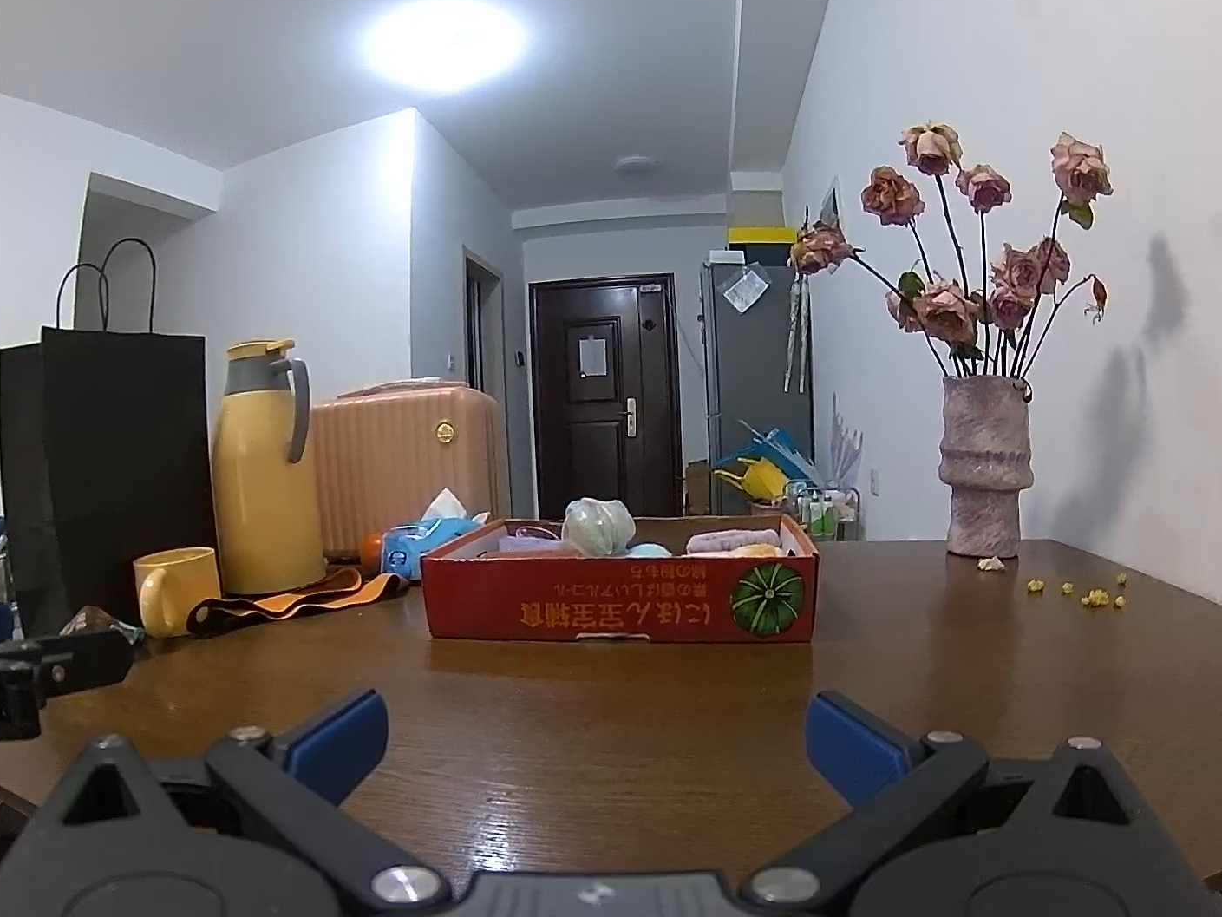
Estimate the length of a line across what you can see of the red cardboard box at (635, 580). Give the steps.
Actual size ≈ 31.8 cm
Edges: (422, 584), (816, 578)
Size in the image = √((816 - 422)² + (584 - 578)²) = 394 px
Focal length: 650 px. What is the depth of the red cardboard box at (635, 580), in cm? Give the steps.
Depth = focal length × actual size / size in the image = 650 × 31.8 / 394 = 52.5 cm
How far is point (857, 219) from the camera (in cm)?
190.8
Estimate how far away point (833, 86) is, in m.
1.881
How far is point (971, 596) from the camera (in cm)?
58.1
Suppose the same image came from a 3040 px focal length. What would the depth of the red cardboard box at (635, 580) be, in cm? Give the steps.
Depth = focal length × actual size / size in the image = 3040 × 31.8 / 394 = 245.4 cm
